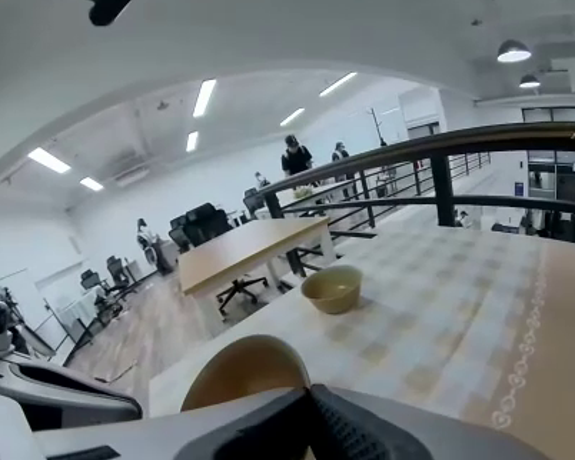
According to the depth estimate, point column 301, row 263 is 2.058 m from the camera.
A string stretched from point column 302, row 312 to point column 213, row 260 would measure 0.864 m.
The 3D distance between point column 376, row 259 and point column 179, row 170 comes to 6.013 m.
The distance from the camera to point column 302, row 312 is 0.391 m.
